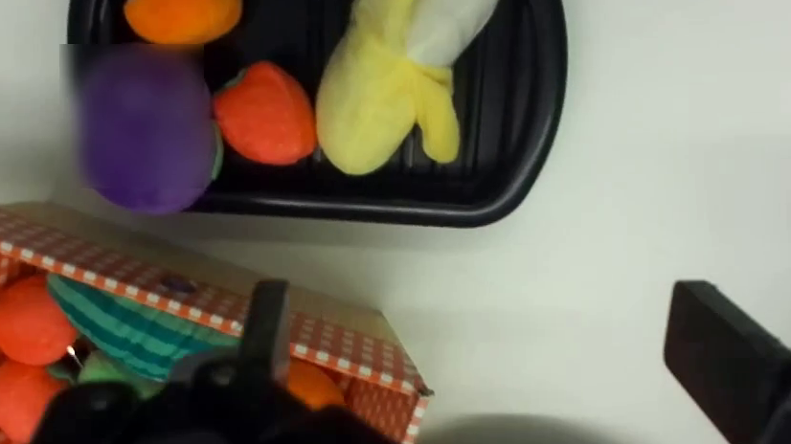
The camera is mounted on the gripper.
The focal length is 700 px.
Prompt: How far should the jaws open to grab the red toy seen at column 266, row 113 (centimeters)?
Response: 4.9cm

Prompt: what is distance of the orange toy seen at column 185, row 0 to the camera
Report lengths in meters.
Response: 0.336m

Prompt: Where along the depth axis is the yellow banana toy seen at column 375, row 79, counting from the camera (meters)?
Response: 0.329m

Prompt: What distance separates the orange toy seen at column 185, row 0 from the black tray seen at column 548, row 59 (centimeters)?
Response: 17.7cm

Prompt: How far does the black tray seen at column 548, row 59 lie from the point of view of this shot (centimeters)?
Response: 33.9cm

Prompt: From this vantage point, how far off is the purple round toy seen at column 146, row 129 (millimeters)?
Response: 336mm

